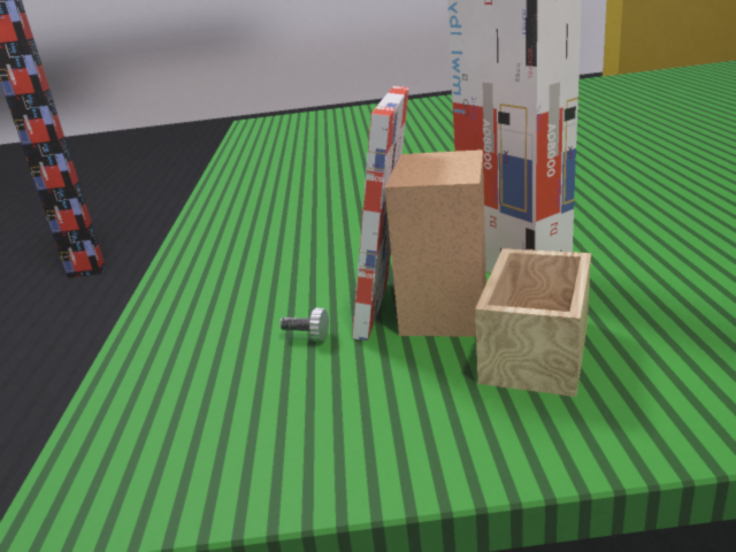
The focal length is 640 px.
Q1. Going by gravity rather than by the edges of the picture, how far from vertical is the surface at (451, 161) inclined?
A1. 90°

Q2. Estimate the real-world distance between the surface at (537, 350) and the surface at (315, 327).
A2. 0.157 metres

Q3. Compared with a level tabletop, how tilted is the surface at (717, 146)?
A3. 0°

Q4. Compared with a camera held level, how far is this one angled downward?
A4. 26°

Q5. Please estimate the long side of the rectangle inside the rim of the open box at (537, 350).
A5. 0.076 metres

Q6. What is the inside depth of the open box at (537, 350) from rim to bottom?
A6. 0.048 metres

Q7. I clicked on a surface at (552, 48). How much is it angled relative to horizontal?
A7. 90°

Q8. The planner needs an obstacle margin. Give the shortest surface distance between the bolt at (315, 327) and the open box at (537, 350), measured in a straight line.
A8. 0.117 metres

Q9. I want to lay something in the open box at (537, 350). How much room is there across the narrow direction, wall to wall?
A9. 0.047 metres

